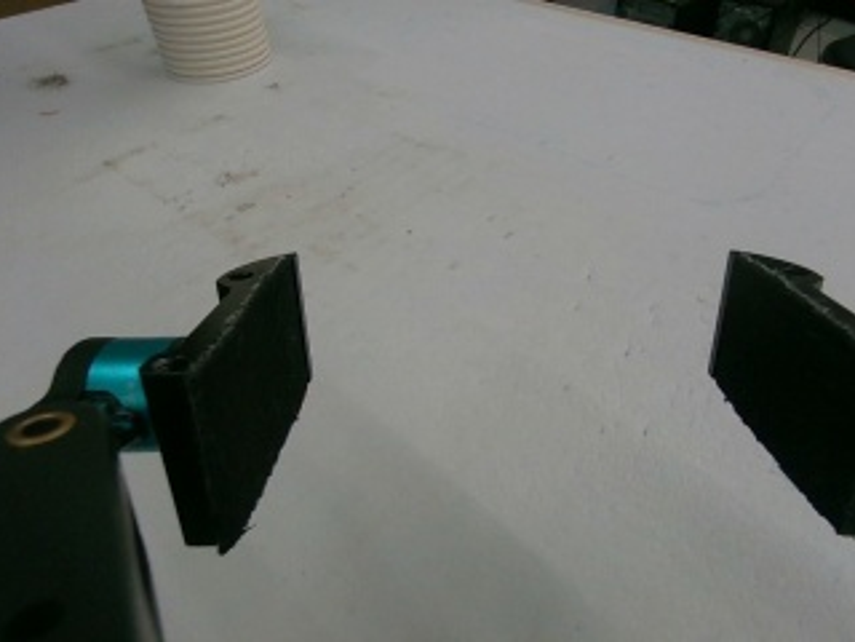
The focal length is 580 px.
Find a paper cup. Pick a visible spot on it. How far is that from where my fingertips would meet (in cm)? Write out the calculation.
Where the fingertips would meet: pixel (510, 354), depth ≈ 11.2 cm
Paper cup: pixel (212, 33), depth ≈ 37.0 cm
Forward = object depth − fingertip depth = 37.0 − 11.2 = 25.8 cm
Right of the fingertips ≈ -17.0 cm
Down from the fingertips ≈ -19.0 cm
Distance = √(forward² + right² + down²) = √(25.8² + (-17.0)² + (-19.0)²) = 36.3 cm
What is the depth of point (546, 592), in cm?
14.8
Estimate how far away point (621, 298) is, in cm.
22.5
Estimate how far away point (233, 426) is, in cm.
8.0
